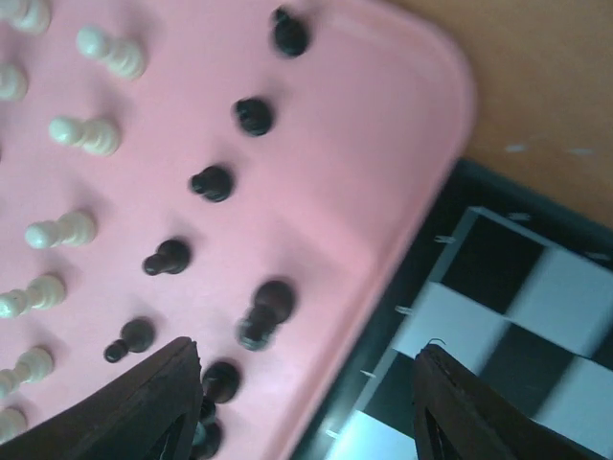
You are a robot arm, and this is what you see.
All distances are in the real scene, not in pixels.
The straight-line distance between the point at (85, 239) and the point at (156, 111) is 67 mm.
The straight-line distance between the point at (141, 60) and the point at (443, 364) is 162 mm.
The straight-line distance between the point at (308, 28) and the point at (390, 39) is 33 mm.
The range from the camera to the point at (141, 60) is 158 mm.
For the point at (494, 353) versus the point at (443, 364), closer to the camera is the point at (443, 364).
Weighing the point at (390, 39) against the point at (85, 239) for camera distance, the nearer is the point at (390, 39).
The camera depth at the point at (308, 28) is 151 mm.
In camera coordinates, the point at (156, 111) has a depth of 164 mm.
